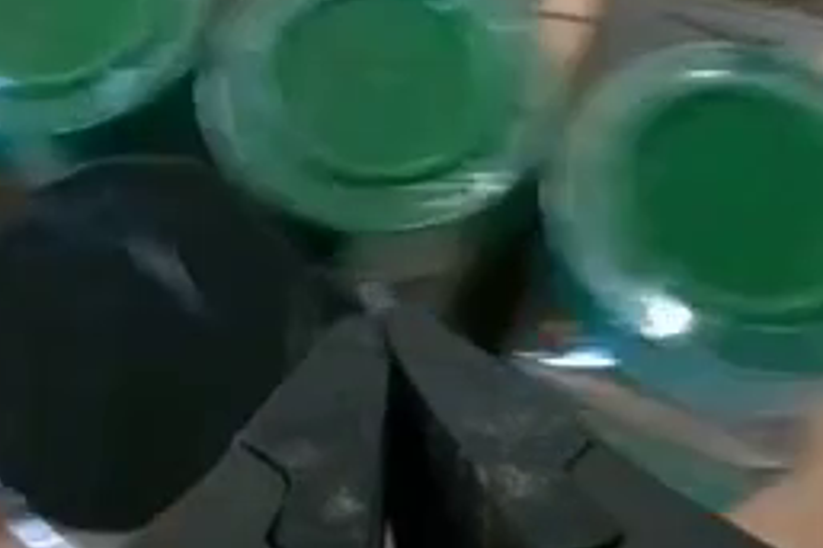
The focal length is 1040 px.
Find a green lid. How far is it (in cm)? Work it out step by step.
Pixel: (379, 91)
Edges: (200, 89), (558, 89)
Span in pixels = 558 - 200 = 358 px
Real span ≈ 4.5 cm
Depth = focal length * real span / span in pixels = 1040 * 4.5 / 358 = 13.1 cm
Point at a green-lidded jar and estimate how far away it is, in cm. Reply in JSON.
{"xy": [43, 43], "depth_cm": 13.7}
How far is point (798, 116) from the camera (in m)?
0.125
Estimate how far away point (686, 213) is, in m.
0.119
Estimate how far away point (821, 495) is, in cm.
24.8
